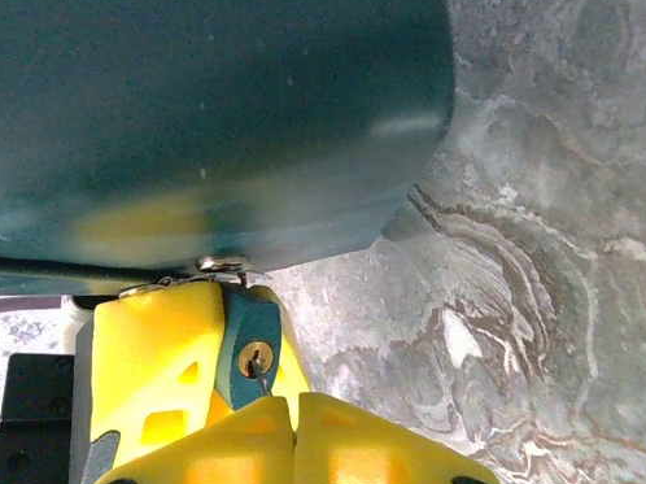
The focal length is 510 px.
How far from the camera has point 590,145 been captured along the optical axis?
90mm

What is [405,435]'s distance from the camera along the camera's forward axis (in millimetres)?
76

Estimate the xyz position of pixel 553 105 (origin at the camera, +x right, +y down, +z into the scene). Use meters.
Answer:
(0.043, -0.025, 0.096)

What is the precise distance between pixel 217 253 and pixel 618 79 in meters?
0.077

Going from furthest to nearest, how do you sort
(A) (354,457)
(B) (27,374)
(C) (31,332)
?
1. (C) (31,332)
2. (B) (27,374)
3. (A) (354,457)

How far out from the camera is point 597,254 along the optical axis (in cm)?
9.4

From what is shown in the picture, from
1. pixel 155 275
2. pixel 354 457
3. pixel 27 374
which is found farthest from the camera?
pixel 27 374

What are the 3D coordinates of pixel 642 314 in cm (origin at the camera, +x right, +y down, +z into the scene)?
(5.3, 1.2, 8.8)

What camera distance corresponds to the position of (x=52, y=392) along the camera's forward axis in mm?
156

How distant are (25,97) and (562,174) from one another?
0.090 meters

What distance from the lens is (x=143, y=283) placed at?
0.384ft

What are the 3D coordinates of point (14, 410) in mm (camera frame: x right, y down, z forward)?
(-94, 51, 148)

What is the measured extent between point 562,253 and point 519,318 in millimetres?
25

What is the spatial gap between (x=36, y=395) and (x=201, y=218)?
0.391 ft

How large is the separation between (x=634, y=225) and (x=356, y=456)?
5.8cm

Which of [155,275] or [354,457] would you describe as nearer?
[354,457]

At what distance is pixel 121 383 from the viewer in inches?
4.32

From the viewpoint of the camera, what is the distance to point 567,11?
8.8 cm

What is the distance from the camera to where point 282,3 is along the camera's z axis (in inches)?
1.98

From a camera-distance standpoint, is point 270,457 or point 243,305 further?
point 243,305

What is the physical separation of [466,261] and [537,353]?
0.104ft

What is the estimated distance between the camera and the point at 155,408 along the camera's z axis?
4.29 inches

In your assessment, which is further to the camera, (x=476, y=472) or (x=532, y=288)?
(x=532, y=288)
